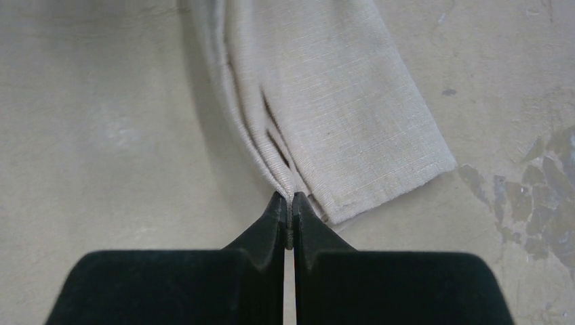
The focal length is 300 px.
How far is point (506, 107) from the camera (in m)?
0.211
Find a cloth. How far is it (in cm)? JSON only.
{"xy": [324, 104], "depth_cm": 17.2}
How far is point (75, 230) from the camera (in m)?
0.174
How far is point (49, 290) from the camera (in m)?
0.171
